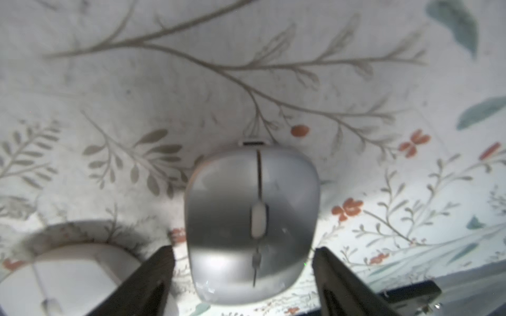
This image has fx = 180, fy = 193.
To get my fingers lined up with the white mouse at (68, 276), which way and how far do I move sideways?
Left: 0.082 m.
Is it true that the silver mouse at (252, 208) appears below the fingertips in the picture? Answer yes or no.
No.
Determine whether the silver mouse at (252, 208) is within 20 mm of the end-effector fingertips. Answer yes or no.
No.
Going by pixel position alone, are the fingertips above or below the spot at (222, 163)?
Below.
